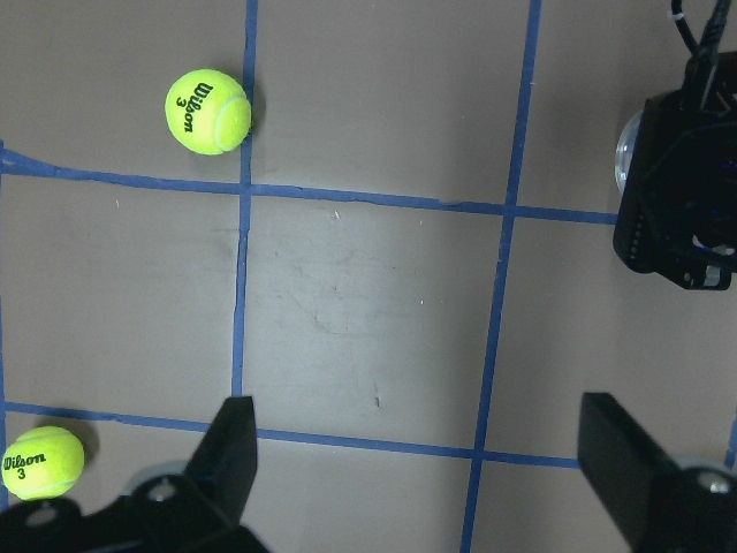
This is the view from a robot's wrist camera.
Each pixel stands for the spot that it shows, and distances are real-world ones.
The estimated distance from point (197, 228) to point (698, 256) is 15.6 inches.
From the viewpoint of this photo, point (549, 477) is 20.6 inches away.
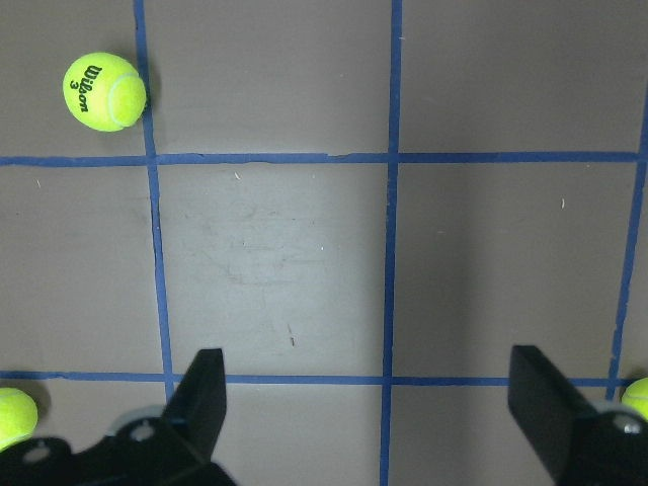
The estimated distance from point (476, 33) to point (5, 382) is 24.1 inches.
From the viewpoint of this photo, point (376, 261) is 18.9 inches away.
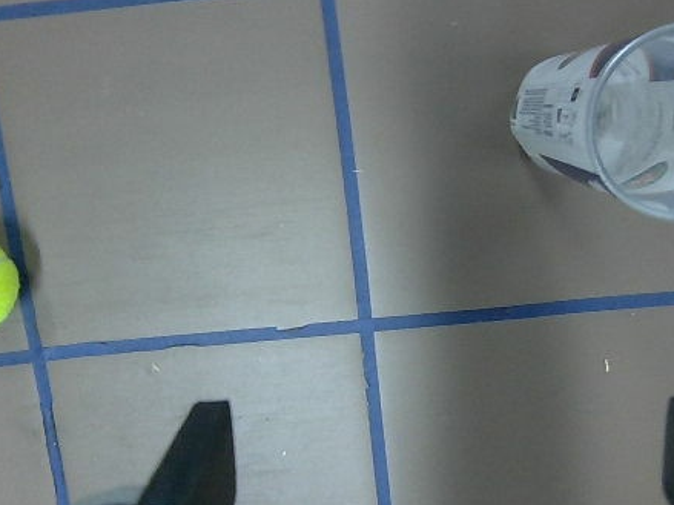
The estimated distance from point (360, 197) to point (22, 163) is 9.1 inches.
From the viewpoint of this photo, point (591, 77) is 11.6 inches away.
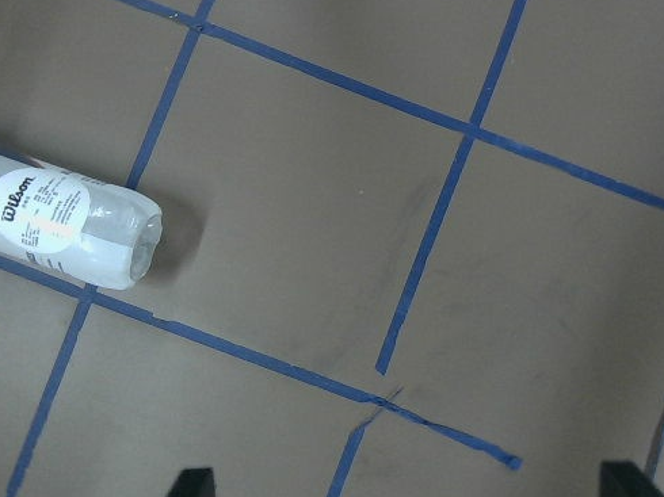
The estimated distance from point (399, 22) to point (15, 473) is 19.0 inches.
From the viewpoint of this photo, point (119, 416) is 20.2 inches away.
